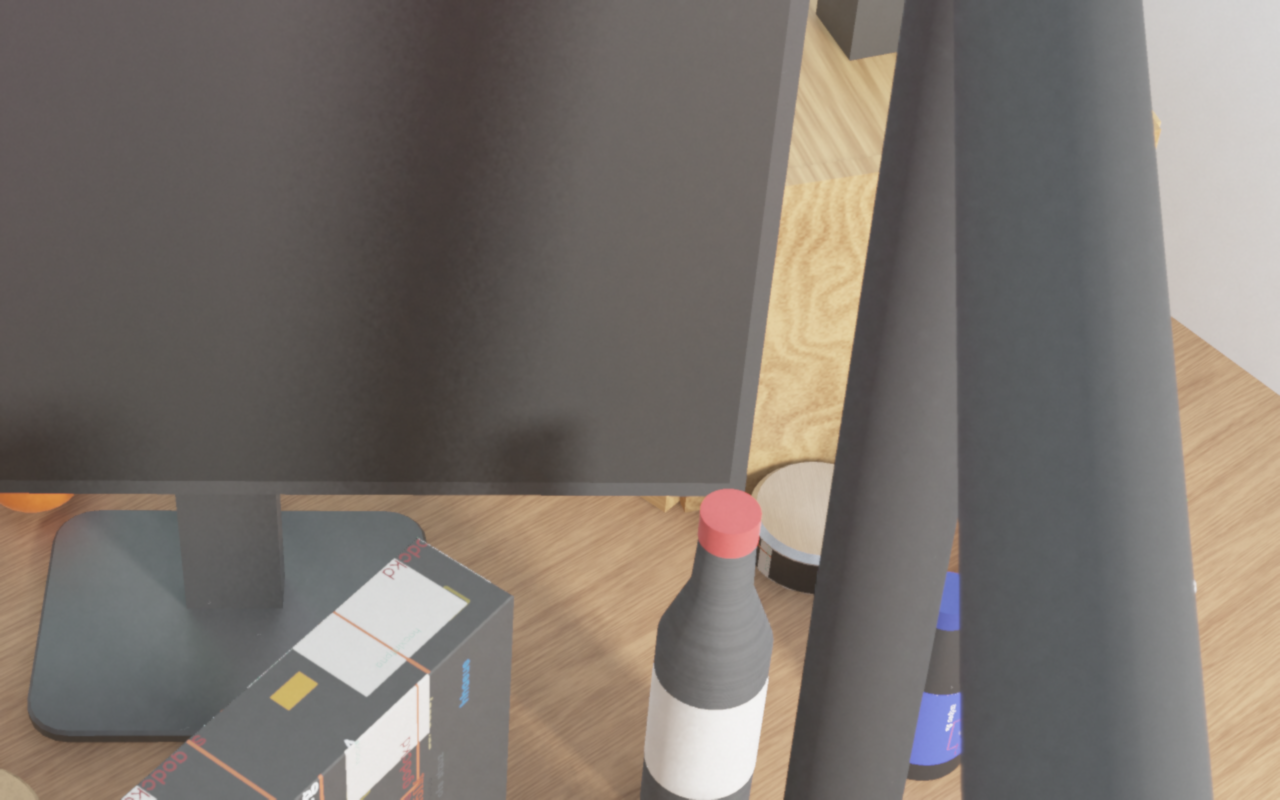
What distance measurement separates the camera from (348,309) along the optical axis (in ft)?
4.060

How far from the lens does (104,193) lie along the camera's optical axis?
1177 mm

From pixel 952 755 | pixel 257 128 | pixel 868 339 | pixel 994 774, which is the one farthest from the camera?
pixel 952 755

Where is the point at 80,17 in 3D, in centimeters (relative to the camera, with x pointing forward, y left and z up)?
(110.5, 25.4, 17.4)

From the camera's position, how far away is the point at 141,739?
1342 mm

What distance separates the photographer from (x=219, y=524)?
1357 mm

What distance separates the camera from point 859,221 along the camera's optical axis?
1.369 m

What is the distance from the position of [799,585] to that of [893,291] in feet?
1.821

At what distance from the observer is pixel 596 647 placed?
1.416 meters

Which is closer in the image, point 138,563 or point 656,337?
point 656,337

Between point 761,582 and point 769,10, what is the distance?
44.4cm

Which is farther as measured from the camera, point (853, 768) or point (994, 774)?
point (853, 768)

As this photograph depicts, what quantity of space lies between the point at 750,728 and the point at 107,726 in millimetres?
358

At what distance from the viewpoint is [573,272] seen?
4.030ft

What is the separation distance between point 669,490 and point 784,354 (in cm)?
13.2

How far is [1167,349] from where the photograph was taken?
1.928 feet

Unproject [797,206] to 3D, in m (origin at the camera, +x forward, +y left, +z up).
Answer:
(1.347, -0.087, 0.107)

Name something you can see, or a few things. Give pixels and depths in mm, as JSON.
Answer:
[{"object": "monitor", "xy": [360, 296], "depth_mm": 1232}]
